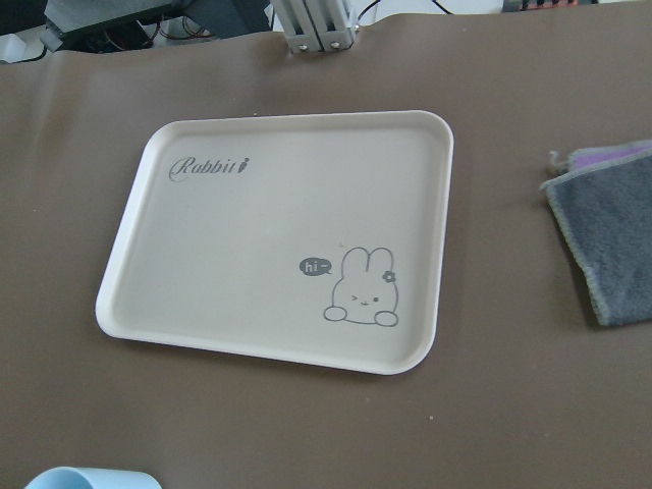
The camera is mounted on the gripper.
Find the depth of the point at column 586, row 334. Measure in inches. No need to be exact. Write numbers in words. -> thirteen inches
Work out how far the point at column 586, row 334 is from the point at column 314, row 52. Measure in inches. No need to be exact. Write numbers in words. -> fourteen inches
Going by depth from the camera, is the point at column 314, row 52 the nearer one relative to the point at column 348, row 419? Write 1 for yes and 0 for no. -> 0
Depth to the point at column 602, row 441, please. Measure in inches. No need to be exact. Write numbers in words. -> twelve inches
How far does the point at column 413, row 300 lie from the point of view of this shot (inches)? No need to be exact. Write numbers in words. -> fourteen inches
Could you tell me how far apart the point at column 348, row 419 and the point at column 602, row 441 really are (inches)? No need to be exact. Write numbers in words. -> seven inches
